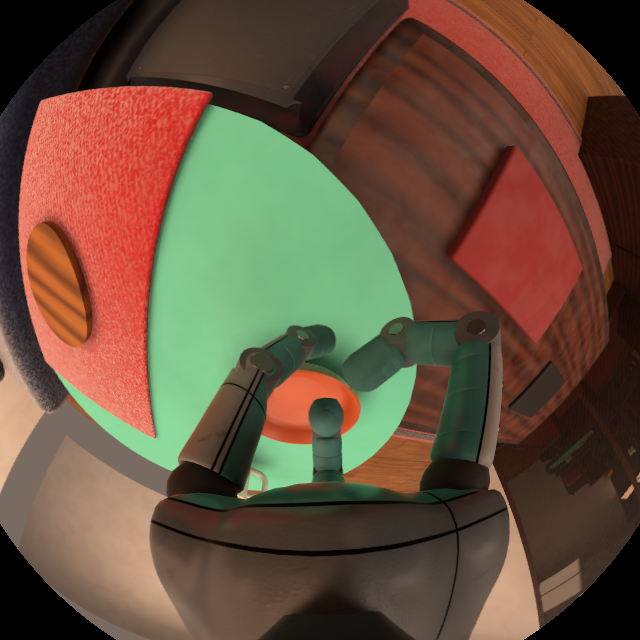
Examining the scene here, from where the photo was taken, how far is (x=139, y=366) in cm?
22.9

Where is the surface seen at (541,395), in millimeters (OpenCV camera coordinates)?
(596, 203, 384)

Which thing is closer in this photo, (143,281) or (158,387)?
(143,281)

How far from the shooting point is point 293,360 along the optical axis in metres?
0.098

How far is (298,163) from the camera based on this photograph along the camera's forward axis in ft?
0.457

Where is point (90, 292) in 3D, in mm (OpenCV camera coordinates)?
(-275, -33, 174)

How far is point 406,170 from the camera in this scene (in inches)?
7.38

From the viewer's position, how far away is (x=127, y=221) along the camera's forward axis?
0.142 metres

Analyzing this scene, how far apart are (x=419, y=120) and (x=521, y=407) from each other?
0.647 m

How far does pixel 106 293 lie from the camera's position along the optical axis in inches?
6.93

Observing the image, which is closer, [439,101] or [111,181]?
[111,181]

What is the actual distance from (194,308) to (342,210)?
160 millimetres

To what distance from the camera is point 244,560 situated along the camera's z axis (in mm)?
16

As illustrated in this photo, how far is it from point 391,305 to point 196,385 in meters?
0.246

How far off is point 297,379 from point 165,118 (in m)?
0.279

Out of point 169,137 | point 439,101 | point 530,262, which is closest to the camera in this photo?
point 169,137

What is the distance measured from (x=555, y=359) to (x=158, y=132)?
2.571 feet

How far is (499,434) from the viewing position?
1.601 ft

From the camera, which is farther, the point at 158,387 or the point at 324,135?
the point at 158,387

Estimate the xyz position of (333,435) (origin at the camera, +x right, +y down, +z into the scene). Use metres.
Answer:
(0.008, 0.065, 0.118)

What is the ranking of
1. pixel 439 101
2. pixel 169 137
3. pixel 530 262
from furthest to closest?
pixel 530 262
pixel 439 101
pixel 169 137

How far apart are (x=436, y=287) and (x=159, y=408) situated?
44.1cm

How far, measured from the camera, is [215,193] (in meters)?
0.147
